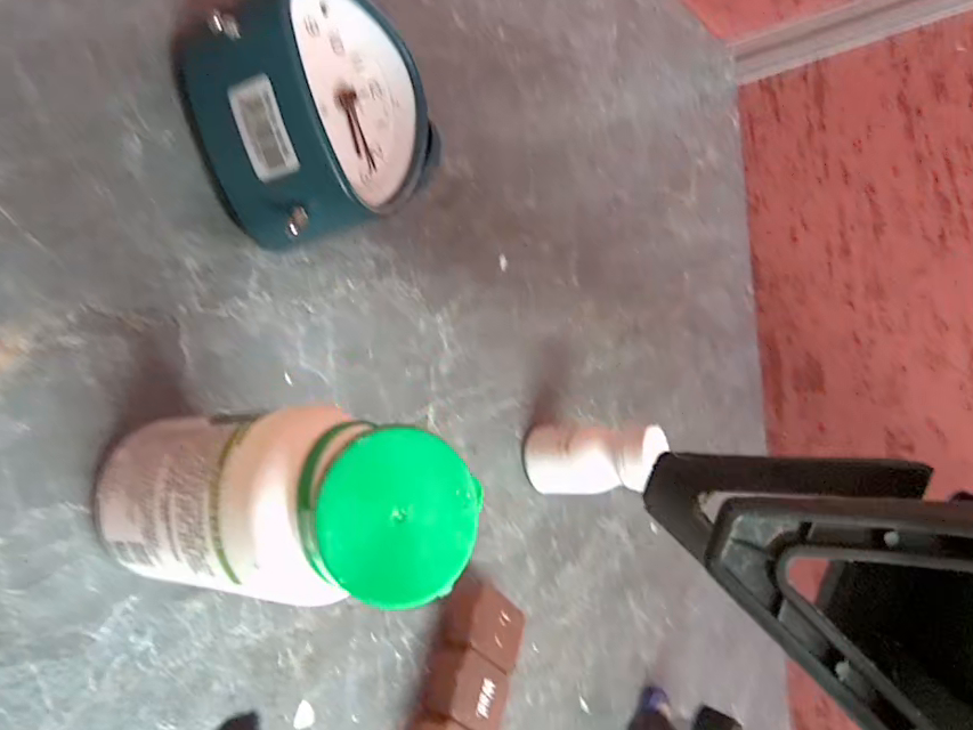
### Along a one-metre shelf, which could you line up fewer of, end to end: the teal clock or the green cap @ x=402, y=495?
the teal clock

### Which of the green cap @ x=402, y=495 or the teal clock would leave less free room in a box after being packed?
the teal clock

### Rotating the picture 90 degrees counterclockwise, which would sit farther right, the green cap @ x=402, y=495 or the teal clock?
the green cap

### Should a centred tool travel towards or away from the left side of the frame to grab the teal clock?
towards

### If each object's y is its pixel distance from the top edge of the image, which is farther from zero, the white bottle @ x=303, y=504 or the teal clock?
the white bottle

